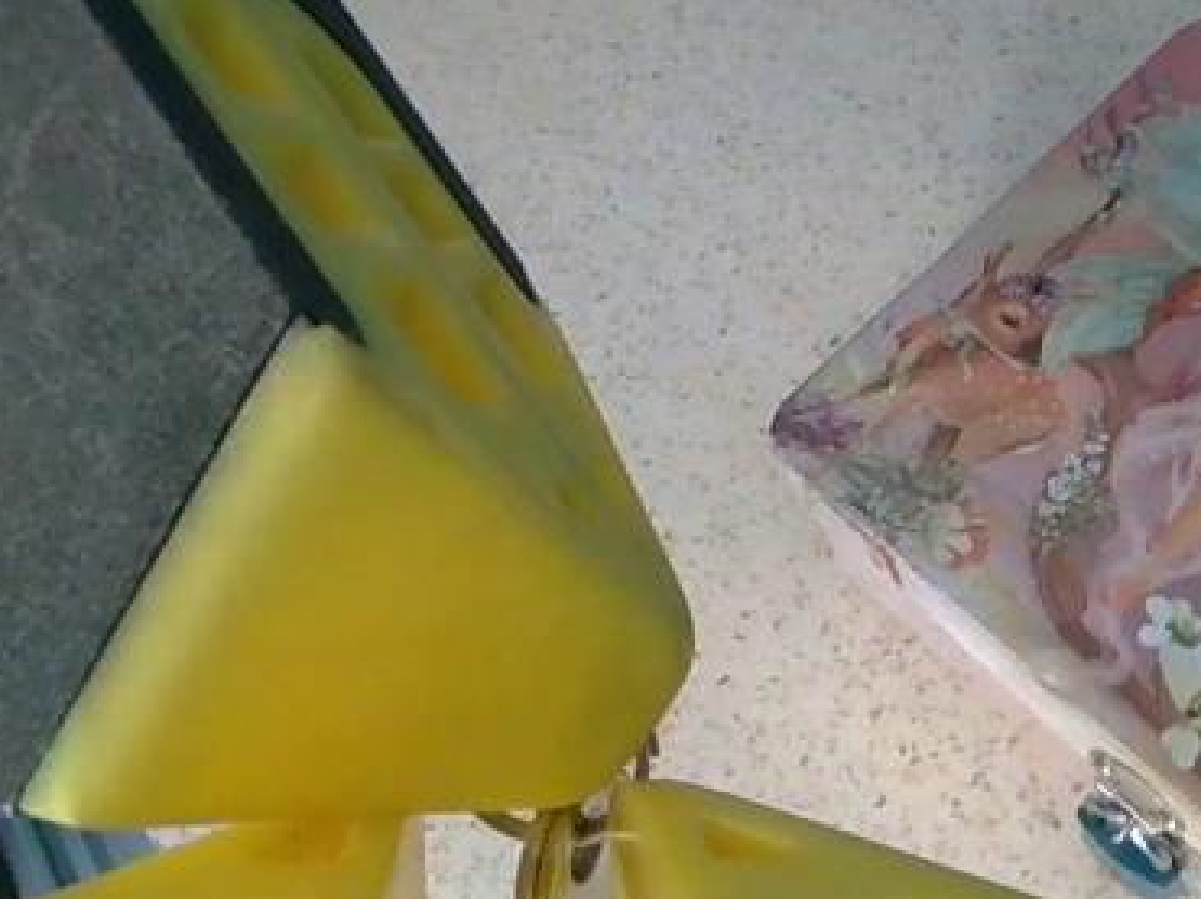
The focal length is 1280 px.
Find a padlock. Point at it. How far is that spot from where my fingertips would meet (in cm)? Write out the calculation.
Where the fingertips would meet: pixel (520, 835), depth ≈ 9.3 cm
Padlock: pixel (1131, 825), depth ≈ 28.0 cm
Ahead = object depth - fingertip depth = 28.0 - 9.3 = 18.7 cm
Right of the fingertips ≈ 13.9 cm
Down from the fingertips ≈ 6.8 cm
Straight-line distance = √(ahead² + right² + down²) = √(18.7² + 13.9² + 6.8²) = 24.3 cm
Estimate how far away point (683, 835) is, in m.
0.079
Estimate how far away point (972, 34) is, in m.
0.488
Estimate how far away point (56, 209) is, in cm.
6.7
